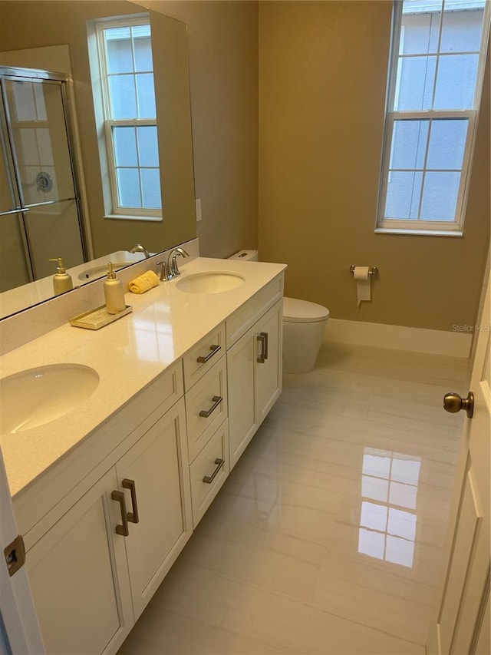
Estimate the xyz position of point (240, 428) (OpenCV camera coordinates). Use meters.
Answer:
(-0.02, 0.46, 2.17)

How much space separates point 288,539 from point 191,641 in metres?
0.55

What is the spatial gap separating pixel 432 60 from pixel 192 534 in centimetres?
309

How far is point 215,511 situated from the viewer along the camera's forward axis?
6.84 ft

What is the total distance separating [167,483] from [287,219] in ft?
8.35

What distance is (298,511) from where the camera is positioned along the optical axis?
2074 mm

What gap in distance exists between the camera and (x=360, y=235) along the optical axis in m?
3.48

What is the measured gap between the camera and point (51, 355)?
4.90 feet

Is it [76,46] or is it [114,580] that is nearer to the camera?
[114,580]

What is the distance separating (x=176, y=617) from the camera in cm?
162

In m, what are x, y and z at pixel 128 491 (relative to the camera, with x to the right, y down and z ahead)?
(-0.32, 0.45, 1.30)

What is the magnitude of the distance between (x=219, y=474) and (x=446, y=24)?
2981mm

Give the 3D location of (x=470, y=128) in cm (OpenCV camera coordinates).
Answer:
(144, -127, 307)

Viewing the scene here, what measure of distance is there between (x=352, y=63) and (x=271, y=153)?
0.78m

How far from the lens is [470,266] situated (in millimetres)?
3285

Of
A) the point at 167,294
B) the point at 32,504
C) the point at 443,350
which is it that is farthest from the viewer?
the point at 443,350

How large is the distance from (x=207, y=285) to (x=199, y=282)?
5 cm

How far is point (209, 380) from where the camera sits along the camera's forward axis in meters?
1.77

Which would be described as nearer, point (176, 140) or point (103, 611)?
point (103, 611)

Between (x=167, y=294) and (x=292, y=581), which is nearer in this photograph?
(x=292, y=581)

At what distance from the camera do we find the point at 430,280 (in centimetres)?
342

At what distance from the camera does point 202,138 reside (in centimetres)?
266

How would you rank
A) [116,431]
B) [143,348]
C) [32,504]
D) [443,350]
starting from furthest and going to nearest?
[443,350] → [143,348] → [116,431] → [32,504]
